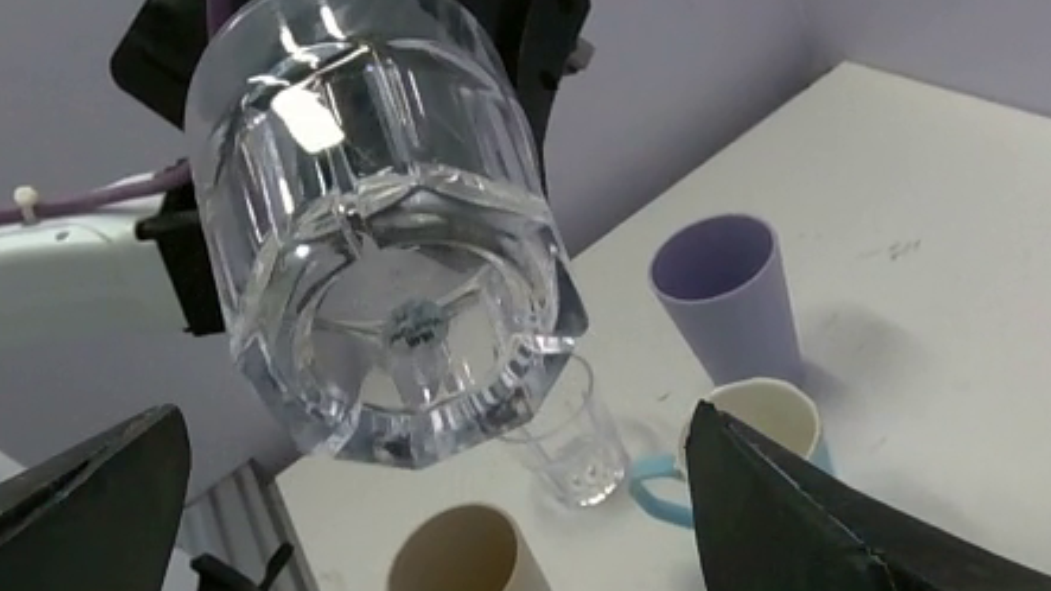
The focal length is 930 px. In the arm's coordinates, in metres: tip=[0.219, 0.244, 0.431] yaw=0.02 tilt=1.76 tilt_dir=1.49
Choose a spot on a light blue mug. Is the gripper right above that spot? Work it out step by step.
Light blue mug: at (772, 407)
Where the gripper would land: below the image
Error right in the image ≈ 0.038 m
Error up in the image ≈ 0.290 m
Image right, in the arm's axes = (cos(yaw), sin(yaw)) = (cos(0.02), sin(0.02)) = (1.000, 0.020)
Image up, in the arm's axes = (-sin(yaw), cos(yaw)) = (-0.020, 1.000)
Move = error right × image right + error up × image up = 0.038 × (1.000, 0.020) + 0.290 × (-0.020, 1.000) = (0.032, 0.291) m
New position = tip + move = (0.219, 0.244) + (0.032, 0.291) = (0.251, 0.535) m
Length of the move = √(0.032² + 0.291²) = 0.293 m
Lined up (within 0.02 m)? 0.293 ≥ 0.02, so no
